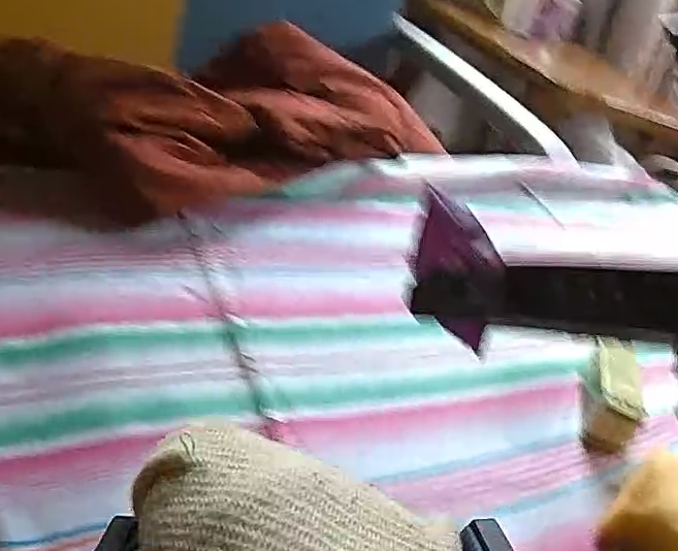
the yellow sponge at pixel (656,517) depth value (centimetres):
27
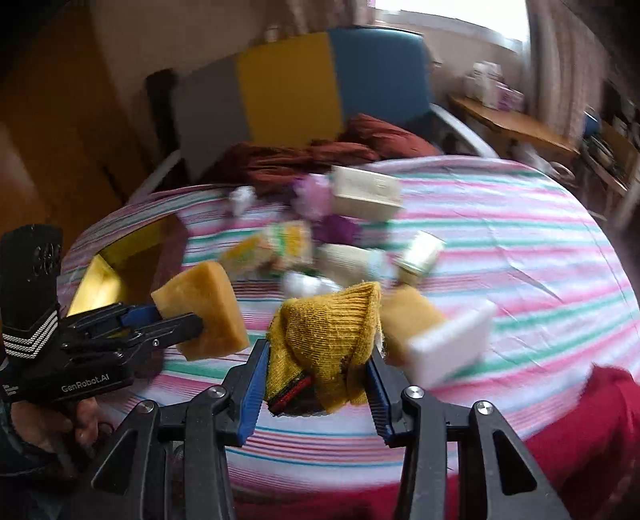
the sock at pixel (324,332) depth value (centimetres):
10
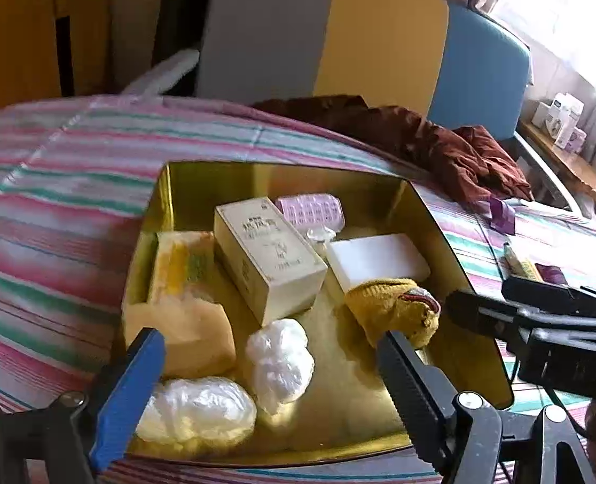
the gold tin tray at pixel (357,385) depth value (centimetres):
23
